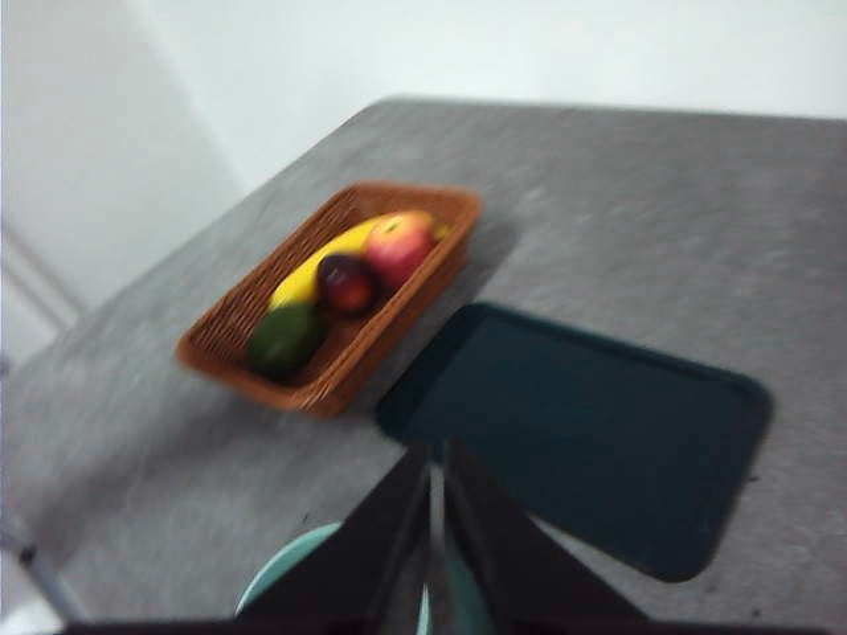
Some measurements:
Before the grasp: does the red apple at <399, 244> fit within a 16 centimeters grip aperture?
yep
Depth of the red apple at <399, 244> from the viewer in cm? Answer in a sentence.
The red apple at <399, 244> appears at a camera distance of 55.5 centimeters.
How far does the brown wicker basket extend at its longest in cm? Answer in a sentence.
The maximum extent of the brown wicker basket is roughly 28.2 centimeters.
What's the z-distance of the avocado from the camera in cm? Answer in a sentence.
Relative to the camera, the avocado sits at a depth of 54.5 centimeters.
